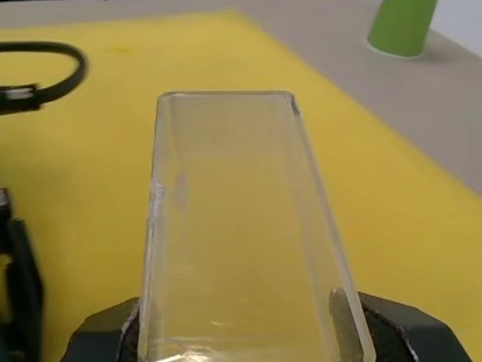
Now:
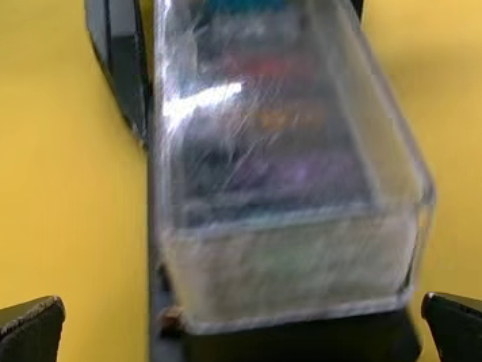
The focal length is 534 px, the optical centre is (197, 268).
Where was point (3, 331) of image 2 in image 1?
on the gripper
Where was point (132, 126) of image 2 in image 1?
out of view
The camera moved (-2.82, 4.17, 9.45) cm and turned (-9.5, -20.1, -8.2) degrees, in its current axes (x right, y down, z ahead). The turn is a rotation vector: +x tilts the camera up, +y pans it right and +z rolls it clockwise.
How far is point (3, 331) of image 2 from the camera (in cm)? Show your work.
In image 1: it moves with the camera, so can't triangulate
Estimated depth ≈ 7.5 cm
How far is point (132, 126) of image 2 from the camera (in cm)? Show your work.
In image 1: out of view, so can't triangulate
Estimated depth ≈ 14.4 cm
